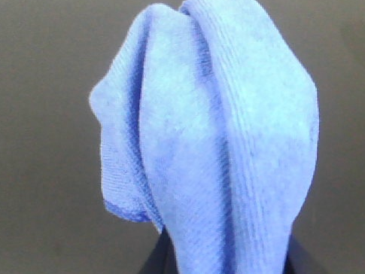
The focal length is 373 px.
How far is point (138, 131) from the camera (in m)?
0.115
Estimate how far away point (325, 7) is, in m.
0.476
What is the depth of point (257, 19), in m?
0.117
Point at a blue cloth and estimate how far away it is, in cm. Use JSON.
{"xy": [216, 171], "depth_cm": 9.3}
